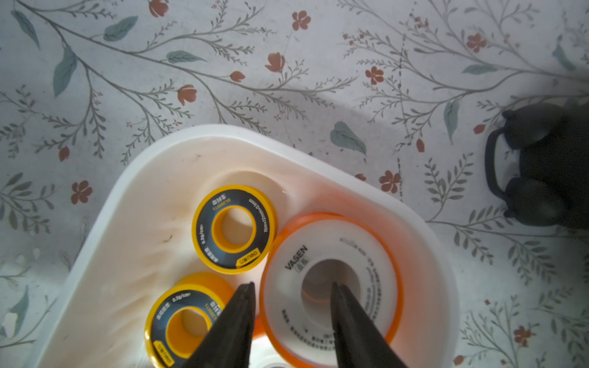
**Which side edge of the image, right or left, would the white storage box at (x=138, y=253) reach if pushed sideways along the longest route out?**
right

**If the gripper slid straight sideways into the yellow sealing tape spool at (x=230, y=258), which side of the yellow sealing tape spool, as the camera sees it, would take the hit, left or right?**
right

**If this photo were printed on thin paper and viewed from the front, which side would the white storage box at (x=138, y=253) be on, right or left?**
left

